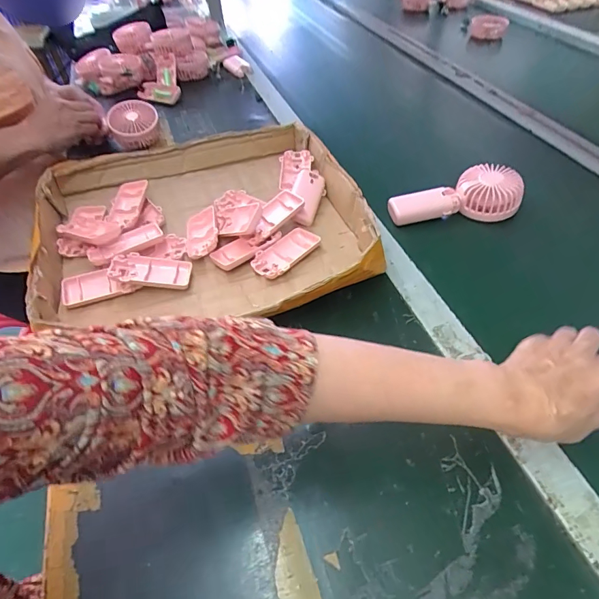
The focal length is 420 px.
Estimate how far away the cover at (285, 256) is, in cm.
54.6
